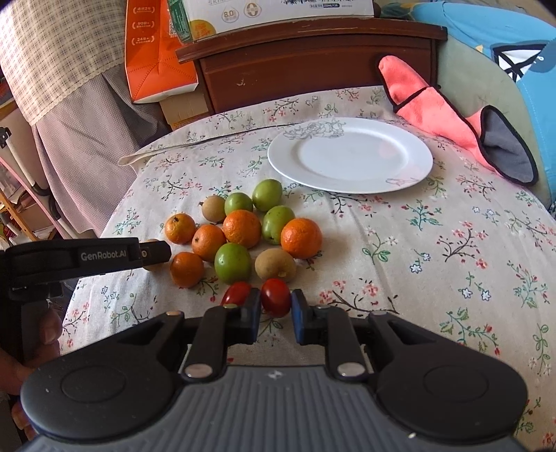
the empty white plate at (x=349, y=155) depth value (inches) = 11.8
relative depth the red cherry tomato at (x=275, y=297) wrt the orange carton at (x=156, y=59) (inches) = -11.7
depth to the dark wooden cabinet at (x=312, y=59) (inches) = 14.4
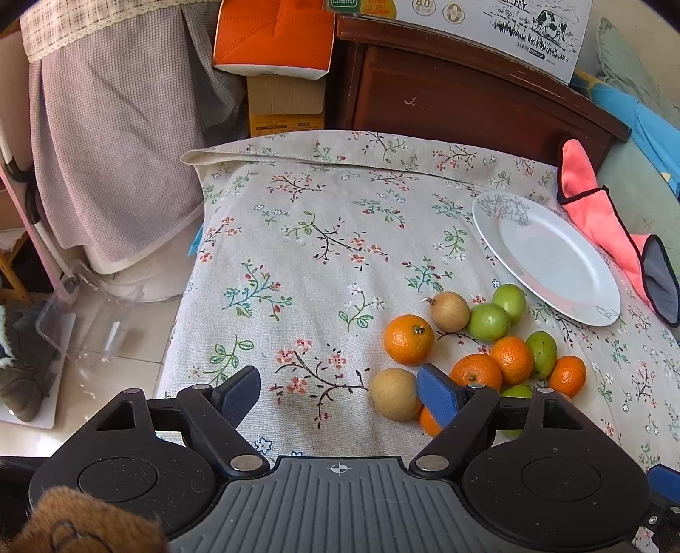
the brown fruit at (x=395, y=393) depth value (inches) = 6.2
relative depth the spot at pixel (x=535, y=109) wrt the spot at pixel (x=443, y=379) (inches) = 8.1
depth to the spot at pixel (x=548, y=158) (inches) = 15.1
